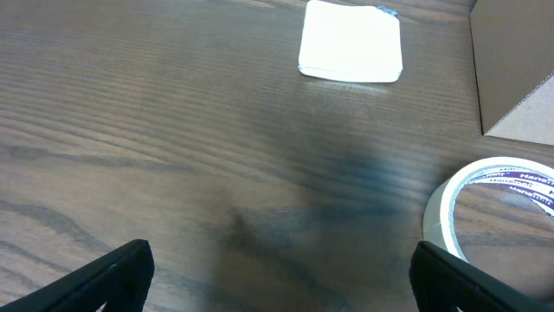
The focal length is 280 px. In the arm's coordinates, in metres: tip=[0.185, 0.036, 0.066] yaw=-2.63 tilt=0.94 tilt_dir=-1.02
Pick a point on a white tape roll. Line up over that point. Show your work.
White tape roll: pixel (518, 173)
Going straight down, the gripper lands at: (283, 276)
Gap right in the image ~ 0.139 m
Gap up in the image ~ 0.054 m
Image right, in the arm's axes = (cos(yaw), sin(yaw)) = (cos(-2.63), sin(-2.63)) = (-0.872, -0.490)
Image up, in the arm's axes = (-sin(yaw), cos(yaw)) = (0.490, -0.872)
Move = gap right * image right + gap up * image up = 0.139 * (-0.872, -0.490) + 0.054 * (0.490, -0.872) = (-0.095, -0.115) m
Goal = tip + move = (0.185, 0.036) + (-0.095, -0.115) = (0.090, -0.079) m
Distance to move = sqrt((-0.095)**2 + (-0.115)**2) = 0.149 m
Lined up before moving (within 0.02 m)? 0.149 >= 0.02, so no
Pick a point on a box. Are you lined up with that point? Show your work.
Box: pixel (512, 22)
Going straight down, the gripper lands at: (283, 276)
Gap right in the image ~ 0.159 m
Gap up in the image ~ 0.156 m
Image right, in the arm's axes = (cos(yaw), sin(yaw)) = (cos(-2.63), sin(-2.63)) = (-0.872, -0.490)
Image up, in the arm's axes = (-sin(yaw), cos(yaw)) = (0.490, -0.872)
Move = gap right * image right + gap up * image up = 0.159 * (-0.872, -0.490) + 0.156 * (0.490, -0.872) = (-0.062, -0.214) m
Goal = tip + move = (0.185, 0.036) + (-0.062, -0.214) = (0.123, -0.178) m
Distance to move = sqrt((-0.062)**2 + (-0.214)**2) = 0.223 m
Lined up (within 0.02 m)? 0.223 >= 0.02, so no
